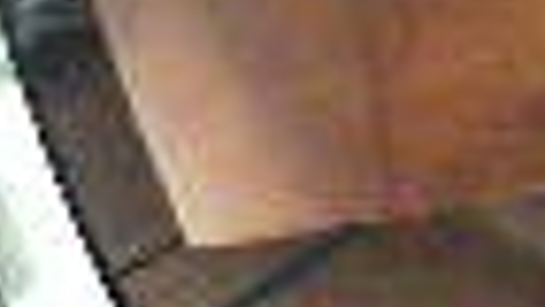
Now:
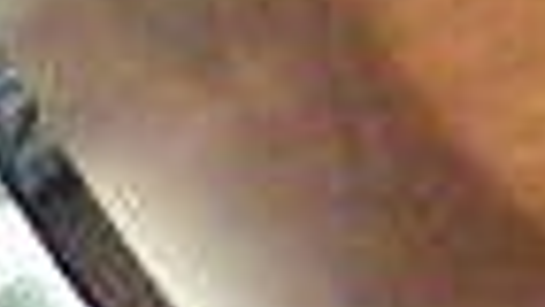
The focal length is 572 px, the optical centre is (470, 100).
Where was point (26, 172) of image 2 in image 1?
[28, 16]
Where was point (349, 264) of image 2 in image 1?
out of view
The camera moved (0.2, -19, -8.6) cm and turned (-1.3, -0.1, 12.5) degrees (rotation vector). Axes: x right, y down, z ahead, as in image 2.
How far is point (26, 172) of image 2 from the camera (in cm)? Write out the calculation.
Match in image 1: (28, 16)
Lens distortion: too large to triangulate
Depth ≈ 148.1 cm
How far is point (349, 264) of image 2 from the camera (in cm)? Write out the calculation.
Match in image 1: out of view, so can't triangulate
Depth ≈ 39.0 cm
